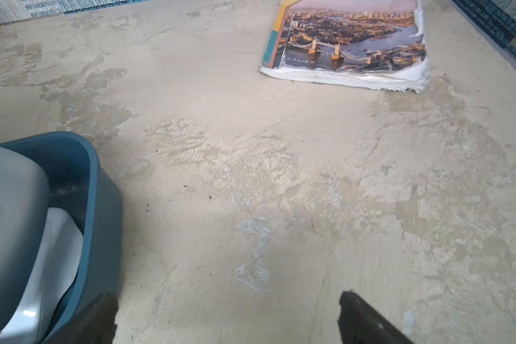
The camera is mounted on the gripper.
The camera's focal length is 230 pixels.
Say the depth of the book.
(1) 66.0 centimeters (2) 44.8 centimeters (3) 30.4 centimeters

(3) 30.4 centimeters

Which direction and how far sideways to align the fingertips with the book?
(1) 16.0 centimeters to the left (2) 16.0 centimeters to the right

(2) 16.0 centimeters to the right

Please tell me how far I should go up or down in the gripper's frame to center on the book.
(1) 10.9 centimeters down (2) 10.9 centimeters up

(2) 10.9 centimeters up

